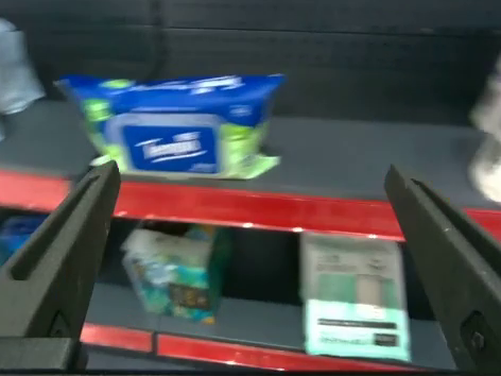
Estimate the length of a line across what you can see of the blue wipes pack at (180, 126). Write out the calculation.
True size ≈ 18.3 cm
Edges: (87, 127), (266, 126)
Size in the image = √((266 - 87)² + (127 - 126)²) = 179 px
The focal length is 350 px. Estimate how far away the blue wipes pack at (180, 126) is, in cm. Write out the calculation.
Depth = focal length · true size / size in the image = 350 · 18.3 / 179 = 35.8 cm
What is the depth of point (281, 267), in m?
0.777
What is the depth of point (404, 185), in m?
0.116
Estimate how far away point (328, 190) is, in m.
0.359
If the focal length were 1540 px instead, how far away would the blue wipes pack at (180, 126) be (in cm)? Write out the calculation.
Depth = focal length · true size / size in the image = 1540 · 18.3 / 179 = 157.4 cm
